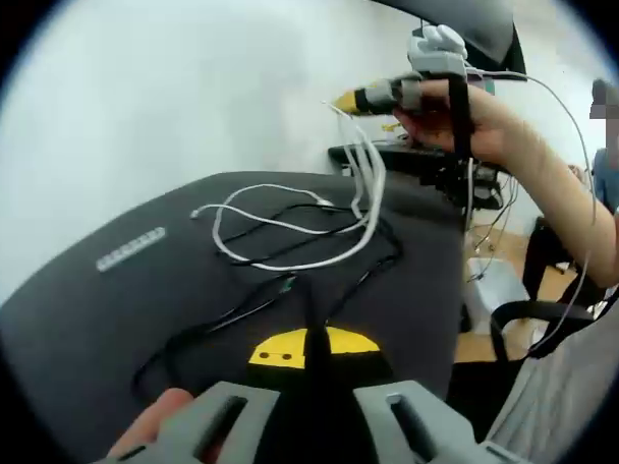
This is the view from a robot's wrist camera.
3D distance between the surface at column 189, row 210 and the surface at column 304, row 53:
97 centimetres
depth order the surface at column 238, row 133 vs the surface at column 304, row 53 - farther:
the surface at column 304, row 53
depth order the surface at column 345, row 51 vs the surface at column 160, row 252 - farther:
the surface at column 345, row 51
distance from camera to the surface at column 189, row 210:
36 centimetres
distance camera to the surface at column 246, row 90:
65 centimetres
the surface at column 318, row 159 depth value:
110 centimetres
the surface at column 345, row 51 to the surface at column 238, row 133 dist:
103 centimetres
